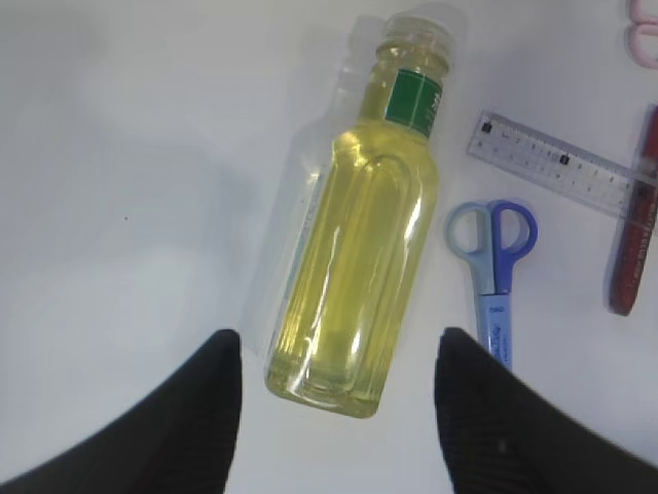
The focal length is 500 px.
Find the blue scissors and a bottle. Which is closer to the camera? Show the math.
Blue scissors: at (491, 262), depth ≈ 30.3 cm
Bottle: at (351, 282), depth ≈ 24.5 cm
Compare the depths: 24.5 < 30.3
Answer: bottle
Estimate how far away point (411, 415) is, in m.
0.305
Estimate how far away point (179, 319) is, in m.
0.295
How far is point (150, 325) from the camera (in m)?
0.294
